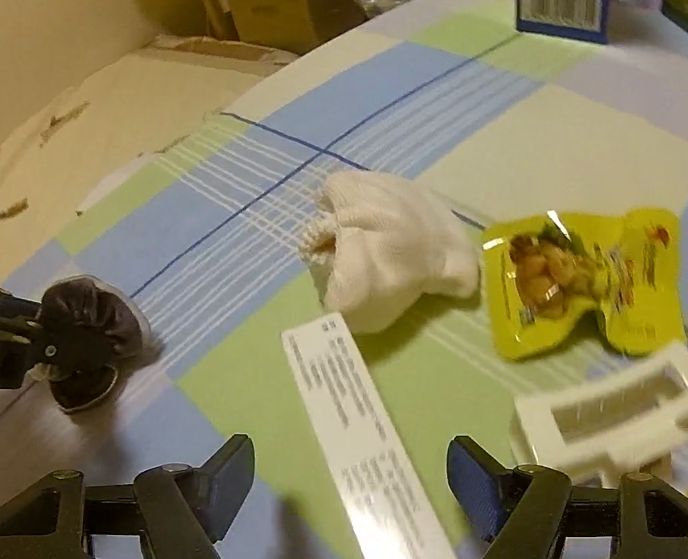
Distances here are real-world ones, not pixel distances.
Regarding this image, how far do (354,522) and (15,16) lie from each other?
1.580 m

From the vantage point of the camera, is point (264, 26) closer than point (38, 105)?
Yes

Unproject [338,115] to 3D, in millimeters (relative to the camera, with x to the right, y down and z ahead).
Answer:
(-4, -122, 353)

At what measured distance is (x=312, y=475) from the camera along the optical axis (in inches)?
7.33

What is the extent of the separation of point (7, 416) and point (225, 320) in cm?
14.5

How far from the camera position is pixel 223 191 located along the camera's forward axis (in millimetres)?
317

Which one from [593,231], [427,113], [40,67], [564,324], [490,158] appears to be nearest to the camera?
[564,324]

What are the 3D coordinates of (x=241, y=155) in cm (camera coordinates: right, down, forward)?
(-7.3, -8.9, 34.1)

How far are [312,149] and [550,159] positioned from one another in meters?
0.157

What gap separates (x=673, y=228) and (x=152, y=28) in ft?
5.040

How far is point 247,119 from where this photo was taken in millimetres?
372

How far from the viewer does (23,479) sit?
0.663ft

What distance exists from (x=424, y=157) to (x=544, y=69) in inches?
6.33

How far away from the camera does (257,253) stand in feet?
0.896

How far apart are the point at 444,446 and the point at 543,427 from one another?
0.146ft

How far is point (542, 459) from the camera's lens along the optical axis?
148 mm

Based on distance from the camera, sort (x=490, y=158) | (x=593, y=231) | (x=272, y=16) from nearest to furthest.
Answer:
(x=593, y=231), (x=490, y=158), (x=272, y=16)

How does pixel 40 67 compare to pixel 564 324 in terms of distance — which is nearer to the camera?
pixel 564 324

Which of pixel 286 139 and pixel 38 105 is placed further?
pixel 38 105

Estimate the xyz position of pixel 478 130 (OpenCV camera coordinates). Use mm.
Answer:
(89, -101, 315)

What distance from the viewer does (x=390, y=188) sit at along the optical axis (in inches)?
8.32

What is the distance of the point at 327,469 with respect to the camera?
0.187 m

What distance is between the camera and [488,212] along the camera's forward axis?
0.265 metres
